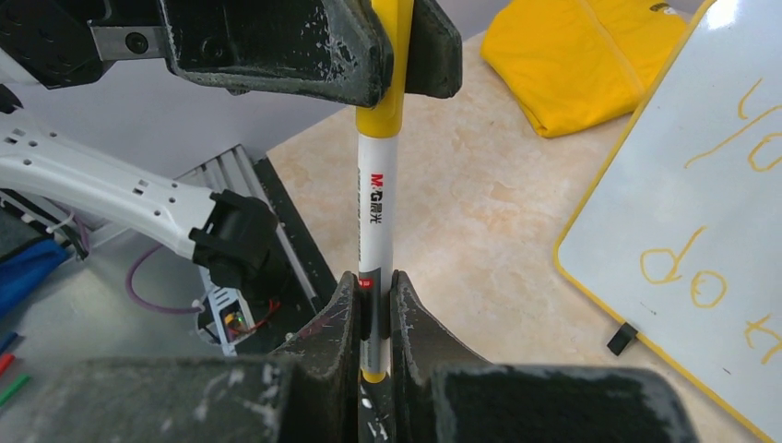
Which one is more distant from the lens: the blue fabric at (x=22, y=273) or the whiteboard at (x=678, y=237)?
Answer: the blue fabric
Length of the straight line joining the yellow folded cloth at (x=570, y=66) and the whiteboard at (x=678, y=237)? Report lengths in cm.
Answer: about 34.1 centimeters
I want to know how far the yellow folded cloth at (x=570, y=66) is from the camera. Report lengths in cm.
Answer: about 57.4 centimeters
